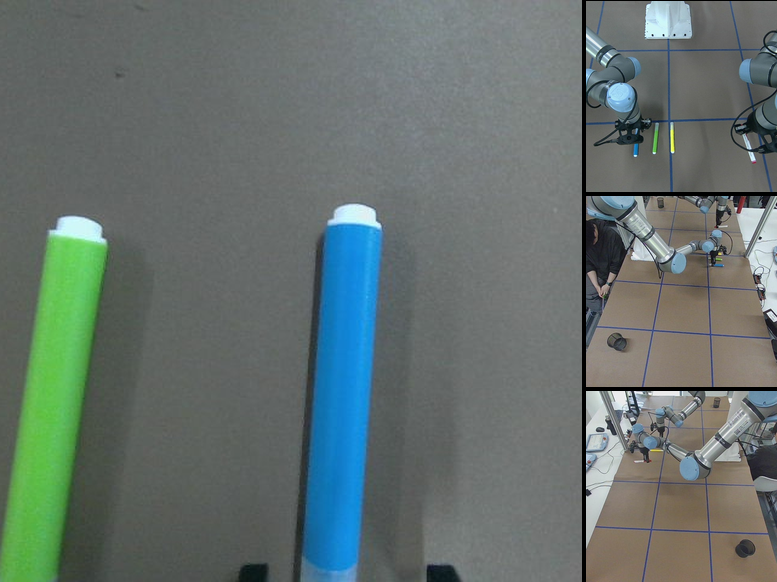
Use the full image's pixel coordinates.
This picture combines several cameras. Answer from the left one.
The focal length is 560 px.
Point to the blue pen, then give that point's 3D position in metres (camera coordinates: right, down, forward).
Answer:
[341, 399], at (0.014, 0.029, 0.150)

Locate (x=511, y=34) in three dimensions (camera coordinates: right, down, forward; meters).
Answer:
(0.067, -0.078, 0.168)

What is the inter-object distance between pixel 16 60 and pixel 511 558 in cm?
20.5

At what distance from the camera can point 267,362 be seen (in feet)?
0.532

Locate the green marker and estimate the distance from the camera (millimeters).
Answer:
[53, 399], 147 millimeters

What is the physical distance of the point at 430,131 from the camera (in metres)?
0.166

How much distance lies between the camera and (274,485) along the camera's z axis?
16.1 cm

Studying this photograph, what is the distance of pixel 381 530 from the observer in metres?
0.161

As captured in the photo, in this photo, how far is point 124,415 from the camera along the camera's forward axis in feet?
0.527

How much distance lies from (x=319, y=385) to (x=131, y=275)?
0.063 metres

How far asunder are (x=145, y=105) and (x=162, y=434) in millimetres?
96

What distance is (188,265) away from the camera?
163mm

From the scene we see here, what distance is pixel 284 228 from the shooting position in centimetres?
16.4

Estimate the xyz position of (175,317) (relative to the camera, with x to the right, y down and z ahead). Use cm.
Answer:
(-3.3, 0.8, 16.2)

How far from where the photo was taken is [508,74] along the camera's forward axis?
0.549 feet

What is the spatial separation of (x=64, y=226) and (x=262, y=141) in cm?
6.0
